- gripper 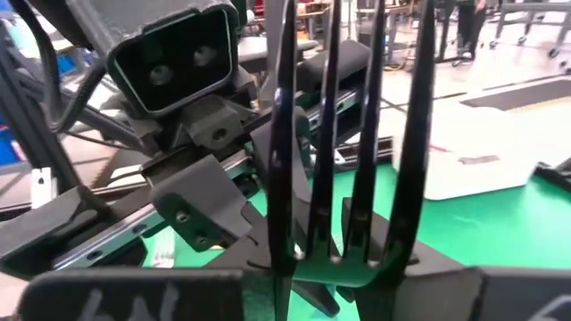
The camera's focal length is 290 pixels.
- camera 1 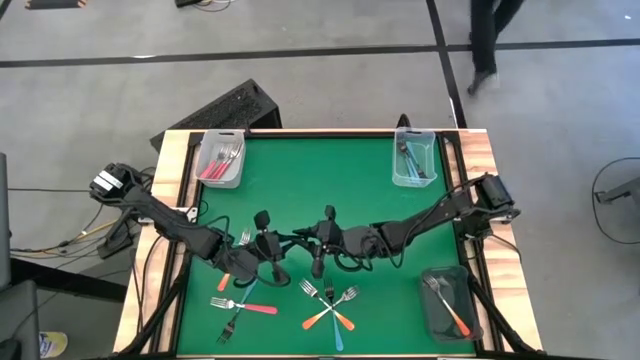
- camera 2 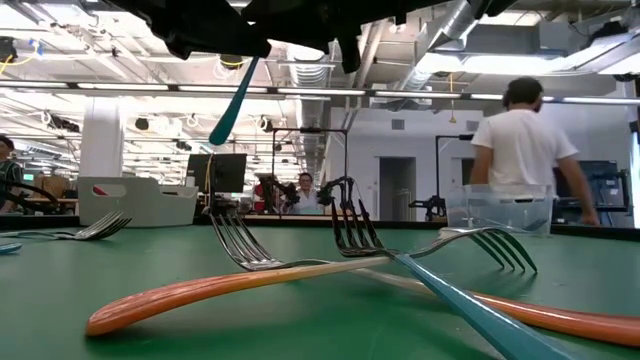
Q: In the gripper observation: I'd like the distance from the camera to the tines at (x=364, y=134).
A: Maybe 6.4cm.
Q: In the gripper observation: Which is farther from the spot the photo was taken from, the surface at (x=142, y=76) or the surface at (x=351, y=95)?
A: The surface at (x=351, y=95) is deeper.
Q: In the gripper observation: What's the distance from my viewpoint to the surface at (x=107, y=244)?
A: 13.1cm.
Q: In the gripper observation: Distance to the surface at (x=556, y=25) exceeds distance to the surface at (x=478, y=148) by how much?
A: My estimate is 348.3cm.
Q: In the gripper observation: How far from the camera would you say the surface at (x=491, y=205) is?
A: The camera is 41.3cm from the surface at (x=491, y=205).
